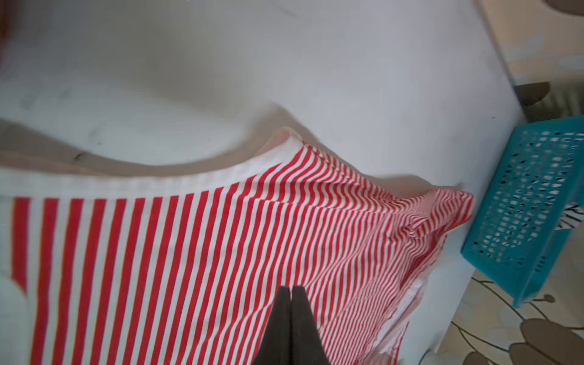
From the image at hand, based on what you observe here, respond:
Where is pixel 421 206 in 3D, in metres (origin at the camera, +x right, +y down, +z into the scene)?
(0.190, 0.034, 0.297)

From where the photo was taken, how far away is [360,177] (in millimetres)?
220

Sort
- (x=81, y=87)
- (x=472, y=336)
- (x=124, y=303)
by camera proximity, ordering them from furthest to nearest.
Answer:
(x=472, y=336)
(x=124, y=303)
(x=81, y=87)

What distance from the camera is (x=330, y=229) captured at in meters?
0.223

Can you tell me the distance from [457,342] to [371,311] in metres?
0.515

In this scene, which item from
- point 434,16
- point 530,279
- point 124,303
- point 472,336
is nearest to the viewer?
point 124,303

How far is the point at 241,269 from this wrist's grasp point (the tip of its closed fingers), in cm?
10.1

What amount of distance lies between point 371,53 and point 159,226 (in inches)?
8.79

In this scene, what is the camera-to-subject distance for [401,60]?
0.212m

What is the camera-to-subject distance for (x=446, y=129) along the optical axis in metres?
0.289

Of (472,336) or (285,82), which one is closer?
(285,82)

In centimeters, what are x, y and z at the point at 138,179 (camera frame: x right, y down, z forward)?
(-9.6, -0.1, 12.8)

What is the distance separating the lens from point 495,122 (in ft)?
1.193

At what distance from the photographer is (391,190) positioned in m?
0.263

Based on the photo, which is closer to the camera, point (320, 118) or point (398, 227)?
point (320, 118)

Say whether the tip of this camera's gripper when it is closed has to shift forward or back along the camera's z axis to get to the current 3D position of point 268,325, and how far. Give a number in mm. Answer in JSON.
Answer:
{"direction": "back", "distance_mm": 25}

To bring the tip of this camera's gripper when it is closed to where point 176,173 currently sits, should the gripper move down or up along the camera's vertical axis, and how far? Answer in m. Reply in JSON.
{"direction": "up", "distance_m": 0.055}

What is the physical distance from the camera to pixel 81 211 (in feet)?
0.386

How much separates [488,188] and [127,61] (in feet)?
1.989

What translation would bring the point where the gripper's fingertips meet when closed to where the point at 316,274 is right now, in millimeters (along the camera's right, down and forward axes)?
(28, 49, 137)

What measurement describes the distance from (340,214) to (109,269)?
0.642 ft

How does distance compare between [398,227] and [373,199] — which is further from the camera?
[398,227]

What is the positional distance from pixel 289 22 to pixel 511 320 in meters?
0.810

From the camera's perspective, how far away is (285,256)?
0.204 meters

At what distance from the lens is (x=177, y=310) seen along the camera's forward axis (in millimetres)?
163

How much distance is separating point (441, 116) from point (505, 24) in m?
0.169

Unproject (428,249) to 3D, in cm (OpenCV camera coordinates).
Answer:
(24.3, 11.2, 35.9)
